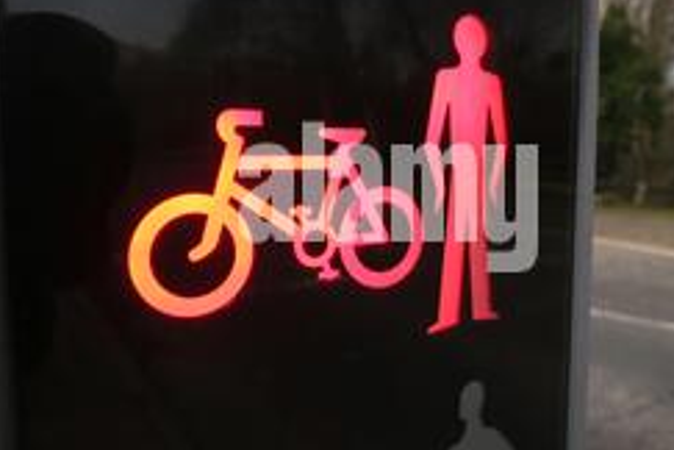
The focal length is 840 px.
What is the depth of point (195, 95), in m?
0.208
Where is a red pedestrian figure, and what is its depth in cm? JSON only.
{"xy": [470, 168], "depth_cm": 26.3}
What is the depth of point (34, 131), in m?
0.187
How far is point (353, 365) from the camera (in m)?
0.243
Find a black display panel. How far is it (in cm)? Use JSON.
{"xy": [270, 334], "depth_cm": 22.5}
